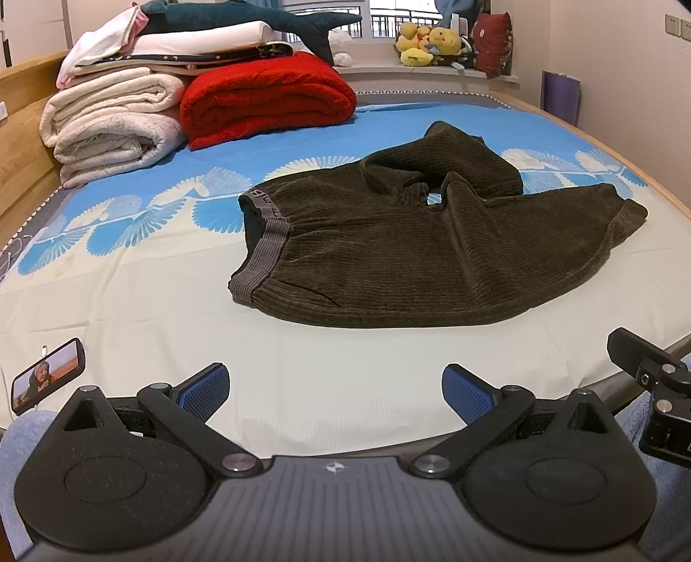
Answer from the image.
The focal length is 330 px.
The depth gap between the spot at pixel (585, 306) and the farther spot at pixel (572, 168) is 15 inches.
Of the spot at pixel (428, 459) and the spot at pixel (220, 115), the shallower in depth is the spot at pixel (428, 459).
The spot at pixel (378, 284) has a depth from the camera of 17 inches.
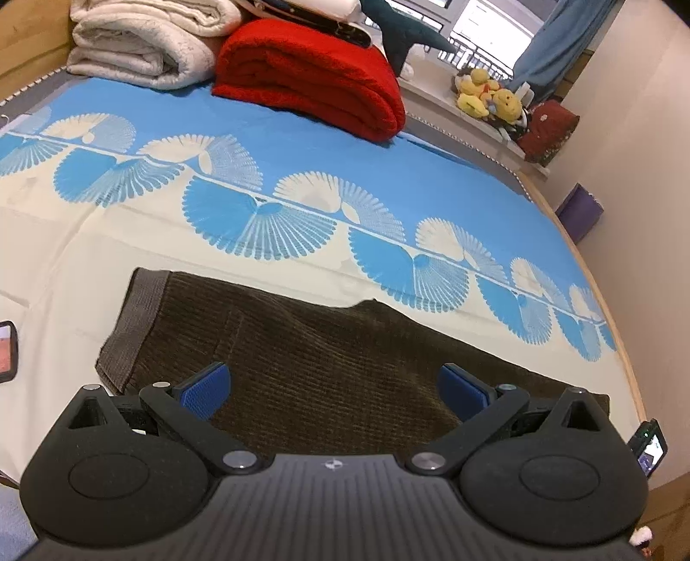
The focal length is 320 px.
The depth gap between the spot at pixel (385, 143) and the farther spot at pixel (441, 72) is 31 inches.
Of the spot at pixel (551, 70) and the spot at pixel (466, 57), the shallower in depth is the spot at pixel (551, 70).
The spot at pixel (478, 146) has a depth from the camera of 55 inches.
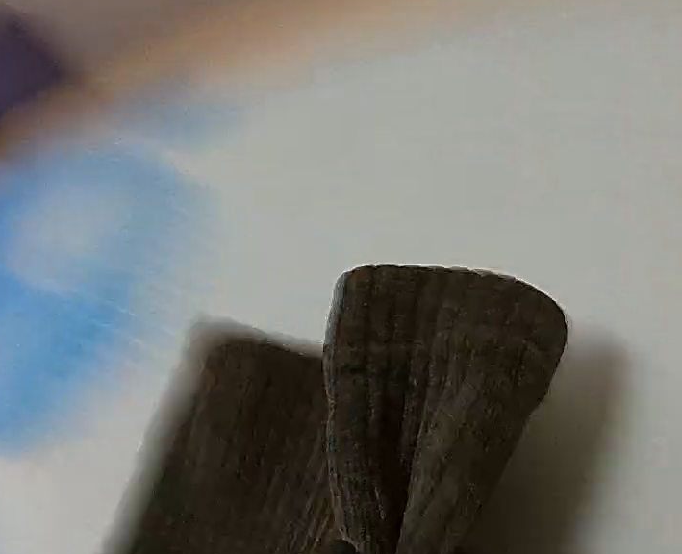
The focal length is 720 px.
Of the spot at pixel (343, 118) and the spot at pixel (98, 500), the shallower in depth is the spot at pixel (98, 500).
The spot at pixel (18, 463) has a depth from the camera of 16 inches.
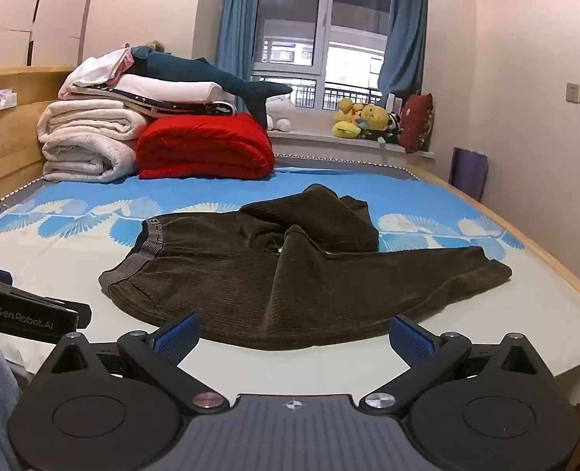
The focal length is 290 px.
Of the spot at pixel (52, 282) and the spot at pixel (144, 40), the shallower in depth is the spot at pixel (52, 282).
The spot at pixel (435, 85) has a depth from the camera of 59 inches.
